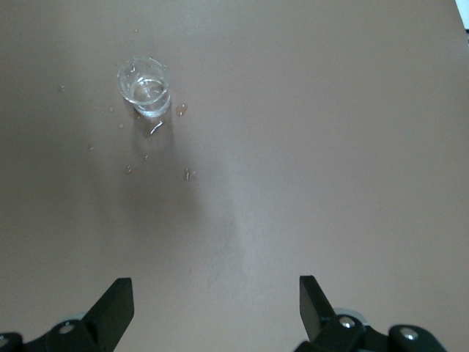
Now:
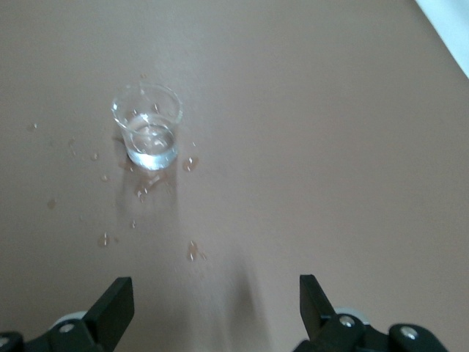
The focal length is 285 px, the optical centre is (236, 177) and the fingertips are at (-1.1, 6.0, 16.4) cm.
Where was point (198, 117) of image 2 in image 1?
[185, 69]
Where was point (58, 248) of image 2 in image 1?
[99, 176]
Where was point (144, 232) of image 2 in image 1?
[153, 163]
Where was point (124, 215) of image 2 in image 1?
[139, 152]
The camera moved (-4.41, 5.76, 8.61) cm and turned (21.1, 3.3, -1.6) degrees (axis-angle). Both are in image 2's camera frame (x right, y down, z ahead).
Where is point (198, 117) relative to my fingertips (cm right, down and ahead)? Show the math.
Match in image 1: (185, 69)
Lens distortion: small
Corrected for the turn = (185, 69) rotated by (-21.1, -3.3, 1.6) degrees = (173, 177)
Disparity in y = 177 − 117 = 60 px
Pixels from centre = 177 − 177 = 0 px
Depth = (focal length × move down − pixels from centre × move ahead) ÷ disparity = (285 × 5.76 − 0 × 8.61) ÷ 60 = (1641.6 − 0) ÷ 60 = 1641.6 ÷ 60 = 27.4 cm
Right of the camera = (x − centre x) × depth ÷ focal length = (198 − 236) × 27.4 ÷ 285 = -3.7 cm
Down from the camera = (y − centre y) × depth ÷ focal length = (117 − 177) × 27.4 ÷ 285 = -5.8 cm
From the fingertips = (right, down, depth) − fingertips = (-3.7, -5.8, 27.4) − (-1.1, 6.0, 16.4) = (-2.6, -11.8, 11.0) cm
Between the fingers? no
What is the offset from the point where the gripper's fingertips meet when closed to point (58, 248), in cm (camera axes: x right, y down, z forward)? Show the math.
Match in image 1: (99, 176)
Lens distortion: small
Corrected for the turn = (99, 176) rotated by (-21.1, -3.3, 1.6) degrees = (66, 283)
Disparity in y = 283 − 248 = 35 px
Pixels from centre = 283 − 177 = 106 px
Depth = (focal length × move down − pixels from centre × move ahead) ÷ disparity = (285 × 5.76 − 106 × 8.61) ÷ 35 = (1641.6 − 912.66) ÷ 35 = 728.94 ÷ 35 = 20.8 cm
Right of the camera ≈ -13.2 cm
Down from the camera ≈ 5.3 cm
From the fingertips = (right, down, depth) − fingertips = (-13.2, 5.3, 20.8) − (-1.1, 6.0, 16.4) = (-12.1, -0.7, 4.4) cm
Between the fingers? no
